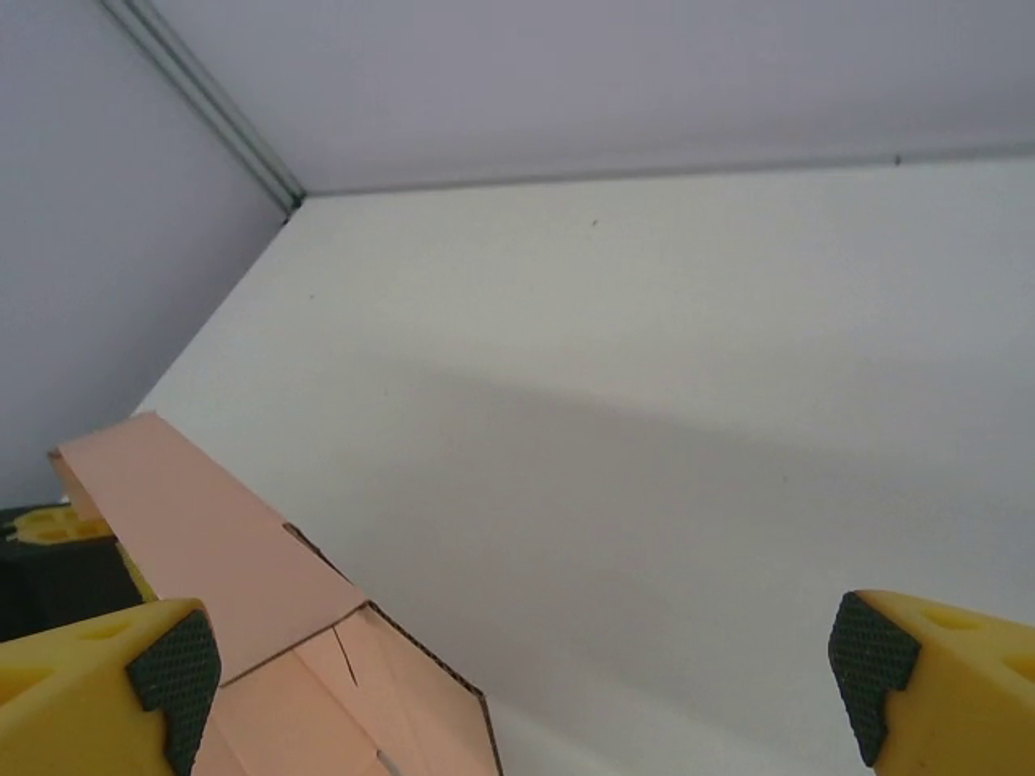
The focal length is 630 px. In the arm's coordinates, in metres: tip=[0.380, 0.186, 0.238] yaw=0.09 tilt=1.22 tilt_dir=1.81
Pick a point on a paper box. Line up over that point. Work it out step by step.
Paper box: pixel (209, 535)
Where the gripper would land: below the image
Offset right in the image ≈ -0.123 m
Offset up in the image ≈ 0.061 m
Image right, in the arm's axes = (cos(yaw), sin(yaw)) = (cos(0.09), sin(0.09)) = (0.996, 0.090)
Image up, in the arm's axes = (-sin(yaw), cos(yaw)) = (-0.090, 0.996)
Move = offset right * image right + offset up * image up = -0.123 * (0.996, 0.090) + 0.061 * (-0.090, 0.996) = (-0.128, 0.050) m
Goal = tip + move = (0.380, 0.186) + (-0.128, 0.050) = (0.252, 0.236) m
Length of the move = sqrt((-0.128)^2 + 0.050^2) = 0.137 m
Lined up to begin with (within 0.02 m)? 0.137 >= 0.02, so no
